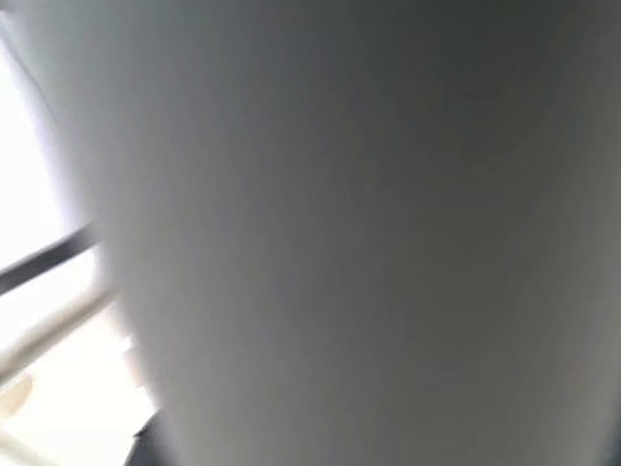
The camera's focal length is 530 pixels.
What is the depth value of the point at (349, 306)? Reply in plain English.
From the viewpoint of this photo, the point at (349, 306) is 1.9 in away.
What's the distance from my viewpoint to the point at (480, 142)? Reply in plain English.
The point at (480, 142) lies at roughly 1.6 in from the camera.
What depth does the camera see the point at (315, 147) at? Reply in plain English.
Looking through the camera, the point at (315, 147) is about 1.7 in away.
